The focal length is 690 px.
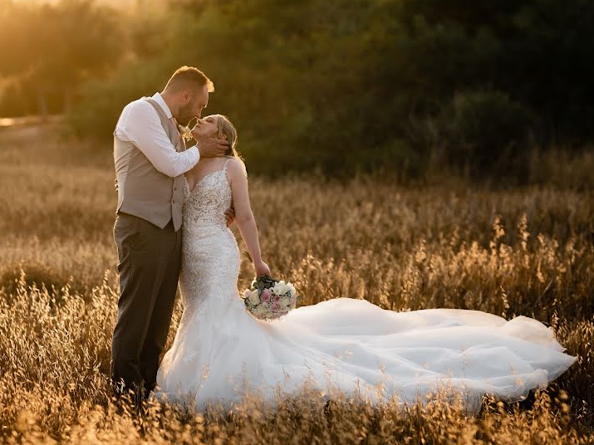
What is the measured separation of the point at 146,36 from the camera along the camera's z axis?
144ft

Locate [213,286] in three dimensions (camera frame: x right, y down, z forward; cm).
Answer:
(-59, 45, 485)

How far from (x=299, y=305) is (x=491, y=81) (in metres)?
14.2

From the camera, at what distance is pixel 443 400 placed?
4.27 meters

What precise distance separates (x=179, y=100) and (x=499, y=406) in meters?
2.84

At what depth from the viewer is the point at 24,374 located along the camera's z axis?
5.09 metres

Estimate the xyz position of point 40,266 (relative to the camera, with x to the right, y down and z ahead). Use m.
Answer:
(-2.98, 0.51, 7.92)

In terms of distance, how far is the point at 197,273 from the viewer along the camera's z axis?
16.1ft

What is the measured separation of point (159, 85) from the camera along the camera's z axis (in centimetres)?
2558

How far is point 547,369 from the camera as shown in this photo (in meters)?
5.09

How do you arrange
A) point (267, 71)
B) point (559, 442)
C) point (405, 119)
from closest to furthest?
point (559, 442) → point (405, 119) → point (267, 71)

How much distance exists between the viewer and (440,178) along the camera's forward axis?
15.1 m

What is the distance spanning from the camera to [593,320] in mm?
6451

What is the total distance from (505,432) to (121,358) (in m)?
2.52

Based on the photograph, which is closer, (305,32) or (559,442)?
(559,442)

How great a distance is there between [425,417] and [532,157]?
12678 millimetres

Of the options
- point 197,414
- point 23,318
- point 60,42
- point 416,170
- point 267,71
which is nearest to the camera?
point 197,414

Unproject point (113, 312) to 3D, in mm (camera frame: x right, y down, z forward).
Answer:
(-1603, 787, 5974)

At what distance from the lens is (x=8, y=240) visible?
10716 mm

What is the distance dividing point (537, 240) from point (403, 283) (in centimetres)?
291

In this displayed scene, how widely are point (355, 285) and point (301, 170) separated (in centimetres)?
1174

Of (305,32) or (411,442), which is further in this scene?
(305,32)

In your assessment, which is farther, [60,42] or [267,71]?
[60,42]
